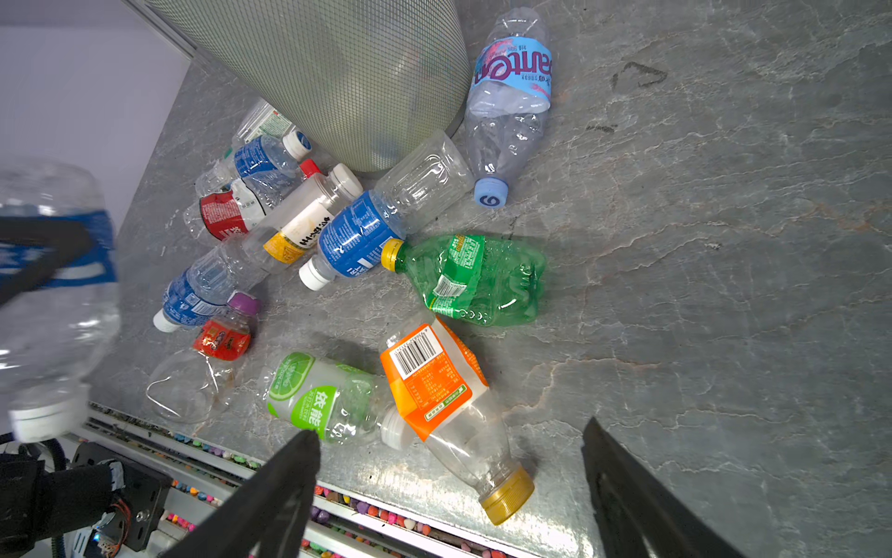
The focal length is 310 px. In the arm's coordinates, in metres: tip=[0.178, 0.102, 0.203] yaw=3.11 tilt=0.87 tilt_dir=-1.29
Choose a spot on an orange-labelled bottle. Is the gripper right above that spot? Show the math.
Orange-labelled bottle: pixel (434, 376)
Going straight down, the gripper lands at: (527, 409)
Gap right in the image ~ -0.067 m
Gap up in the image ~ 0.025 m
Image right, in the arm's axes = (cos(yaw), sin(yaw)) = (cos(3.11), sin(3.11)) = (-1.000, 0.032)
Image up, in the arm's axes = (-sin(yaw), cos(yaw)) = (-0.032, -1.000)
Move = gap right * image right + gap up * image up = -0.067 * (-1.000, 0.032) + 0.025 * (-0.032, -1.000) = (0.066, -0.027) m
New position = tip + move = (0.178, 0.102) + (0.066, -0.027) = (0.244, 0.075) m
Length of the move = sqrt(0.066**2 + (-0.027)**2) = 0.071 m
Lined up (within 0.02 m)? 0.071 >= 0.02, so no
